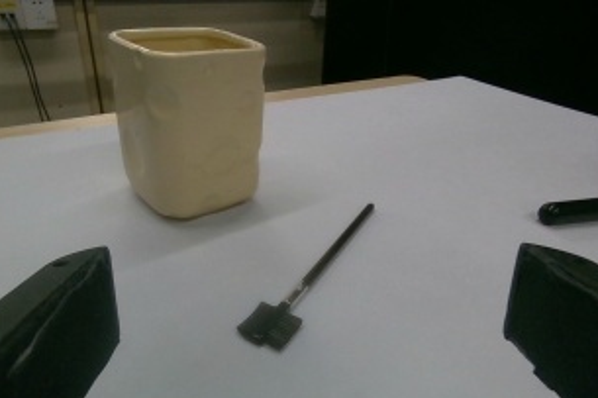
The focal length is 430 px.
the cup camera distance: 24 cm
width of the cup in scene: 9 cm
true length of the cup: 14 cm
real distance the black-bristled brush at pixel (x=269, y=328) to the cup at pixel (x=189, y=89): 14 cm
